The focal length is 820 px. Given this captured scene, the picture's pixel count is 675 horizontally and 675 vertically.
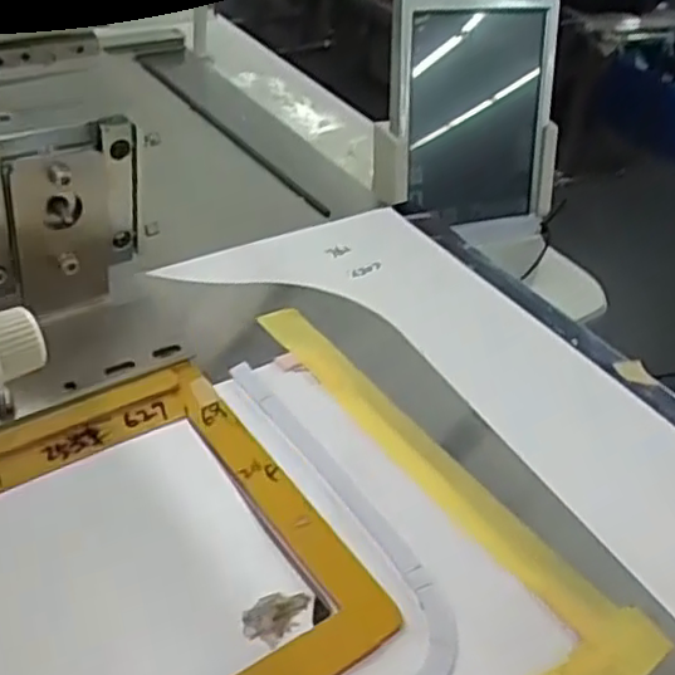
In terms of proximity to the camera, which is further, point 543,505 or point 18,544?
point 543,505

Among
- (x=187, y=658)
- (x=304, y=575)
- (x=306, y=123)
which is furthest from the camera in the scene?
(x=306, y=123)

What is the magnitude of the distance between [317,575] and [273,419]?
0.285ft

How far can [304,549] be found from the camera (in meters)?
0.347

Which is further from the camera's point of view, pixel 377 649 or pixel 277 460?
pixel 277 460

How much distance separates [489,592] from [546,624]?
25 mm

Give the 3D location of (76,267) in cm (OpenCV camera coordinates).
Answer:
(-12.5, -3.4, 39.3)

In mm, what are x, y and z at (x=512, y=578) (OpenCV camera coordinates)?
(74, 103, 350)

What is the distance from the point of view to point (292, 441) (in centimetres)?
39.0

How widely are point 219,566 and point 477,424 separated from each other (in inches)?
6.18

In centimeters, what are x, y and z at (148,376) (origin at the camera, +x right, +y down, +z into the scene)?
(-9.1, 1.9, 39.6)

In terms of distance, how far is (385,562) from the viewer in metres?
0.349

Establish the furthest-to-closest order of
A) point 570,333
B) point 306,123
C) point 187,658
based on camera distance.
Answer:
point 306,123 → point 570,333 → point 187,658

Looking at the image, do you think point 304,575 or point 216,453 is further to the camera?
point 216,453

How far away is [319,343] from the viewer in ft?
1.444

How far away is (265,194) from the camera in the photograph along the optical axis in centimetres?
57.6

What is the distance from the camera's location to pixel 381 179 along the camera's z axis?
643mm

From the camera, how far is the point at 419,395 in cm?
44.4

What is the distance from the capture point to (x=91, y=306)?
16.42 inches

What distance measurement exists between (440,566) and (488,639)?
1.42 inches

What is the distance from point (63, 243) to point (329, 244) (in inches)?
7.19

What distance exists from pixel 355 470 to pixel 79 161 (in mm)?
191

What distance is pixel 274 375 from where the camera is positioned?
420 mm
